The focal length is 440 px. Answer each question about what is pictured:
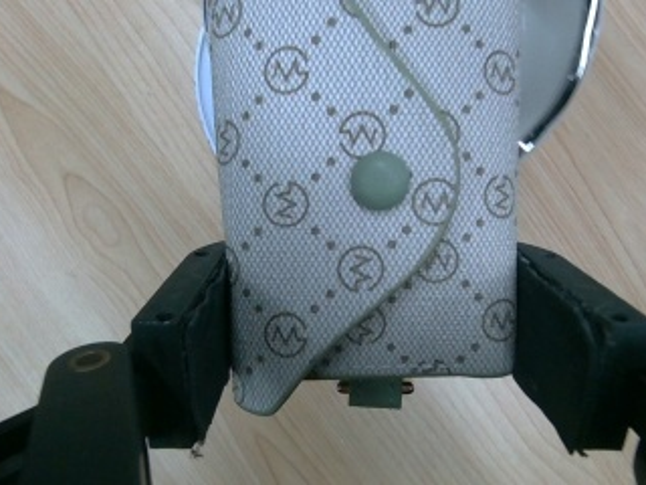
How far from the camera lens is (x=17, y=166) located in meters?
0.226

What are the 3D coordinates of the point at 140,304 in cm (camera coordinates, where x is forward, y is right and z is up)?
(22.2, -9.2, -3.1)

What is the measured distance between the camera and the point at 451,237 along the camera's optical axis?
0.079 meters

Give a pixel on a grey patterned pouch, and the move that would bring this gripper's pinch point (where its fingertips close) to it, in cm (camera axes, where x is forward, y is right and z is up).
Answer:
(370,190), offset (-3.6, -0.3, 1.7)

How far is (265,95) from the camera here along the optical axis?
7.6cm

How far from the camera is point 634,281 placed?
22.6cm

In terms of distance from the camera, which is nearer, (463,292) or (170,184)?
(463,292)

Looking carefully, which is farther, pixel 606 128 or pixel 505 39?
pixel 606 128

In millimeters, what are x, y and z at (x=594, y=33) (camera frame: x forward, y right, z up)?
(127, 80, 62)

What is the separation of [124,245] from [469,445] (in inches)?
8.00

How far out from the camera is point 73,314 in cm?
22.2

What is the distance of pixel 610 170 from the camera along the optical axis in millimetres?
229

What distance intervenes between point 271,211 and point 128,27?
207mm

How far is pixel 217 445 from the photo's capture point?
0.719 ft

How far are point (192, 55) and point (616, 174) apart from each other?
23.3 centimetres

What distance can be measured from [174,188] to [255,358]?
0.163 m

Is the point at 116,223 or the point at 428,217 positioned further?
the point at 116,223

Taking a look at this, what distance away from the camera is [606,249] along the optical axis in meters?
0.227
